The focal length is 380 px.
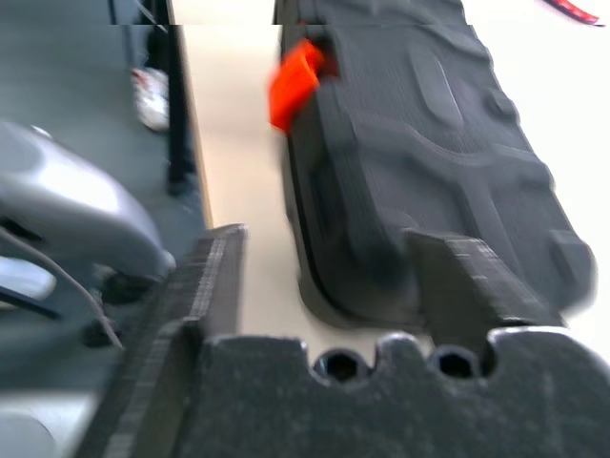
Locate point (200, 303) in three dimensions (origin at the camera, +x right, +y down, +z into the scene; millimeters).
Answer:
(-19, 15, 72)

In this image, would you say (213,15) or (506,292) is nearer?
(506,292)

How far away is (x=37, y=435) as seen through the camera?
0.26m

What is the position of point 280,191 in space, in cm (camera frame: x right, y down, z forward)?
(-1.1, -2.0, 21.2)

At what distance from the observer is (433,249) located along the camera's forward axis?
0.307ft

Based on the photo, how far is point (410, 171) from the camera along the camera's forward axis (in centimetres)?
15.7

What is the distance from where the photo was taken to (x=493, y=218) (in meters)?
0.16

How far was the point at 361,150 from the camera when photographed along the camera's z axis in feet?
0.51

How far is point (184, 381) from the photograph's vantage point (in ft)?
0.22

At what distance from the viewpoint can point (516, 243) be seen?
158mm

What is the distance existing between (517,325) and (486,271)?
1.2cm

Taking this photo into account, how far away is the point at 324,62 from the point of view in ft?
0.59

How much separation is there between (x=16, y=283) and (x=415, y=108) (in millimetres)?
882

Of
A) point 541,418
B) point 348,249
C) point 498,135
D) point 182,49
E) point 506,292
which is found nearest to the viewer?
point 541,418

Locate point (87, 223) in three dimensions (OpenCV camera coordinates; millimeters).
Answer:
(-224, -4, 391)

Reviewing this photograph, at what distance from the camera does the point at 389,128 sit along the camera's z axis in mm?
163

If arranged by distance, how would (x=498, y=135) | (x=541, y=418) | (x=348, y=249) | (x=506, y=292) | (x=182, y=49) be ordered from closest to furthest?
1. (x=541, y=418)
2. (x=506, y=292)
3. (x=348, y=249)
4. (x=498, y=135)
5. (x=182, y=49)

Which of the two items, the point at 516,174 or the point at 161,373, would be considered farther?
the point at 516,174

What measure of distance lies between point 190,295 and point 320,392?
3.2cm

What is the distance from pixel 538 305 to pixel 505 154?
0.13 meters

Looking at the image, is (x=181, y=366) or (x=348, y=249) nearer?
(x=181, y=366)

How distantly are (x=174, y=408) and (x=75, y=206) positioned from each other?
374 mm

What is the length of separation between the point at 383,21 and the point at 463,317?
0.18 metres
